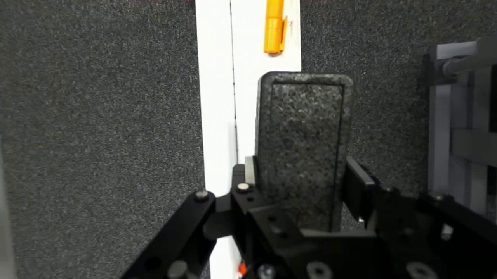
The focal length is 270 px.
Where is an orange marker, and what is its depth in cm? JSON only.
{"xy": [274, 27], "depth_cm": 24.1}
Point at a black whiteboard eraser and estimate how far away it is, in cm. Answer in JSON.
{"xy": [304, 128], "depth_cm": 15.0}
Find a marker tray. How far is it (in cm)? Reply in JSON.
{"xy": [217, 97], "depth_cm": 26.1}
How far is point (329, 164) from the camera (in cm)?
15.2
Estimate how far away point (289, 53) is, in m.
0.252
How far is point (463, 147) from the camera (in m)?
0.798
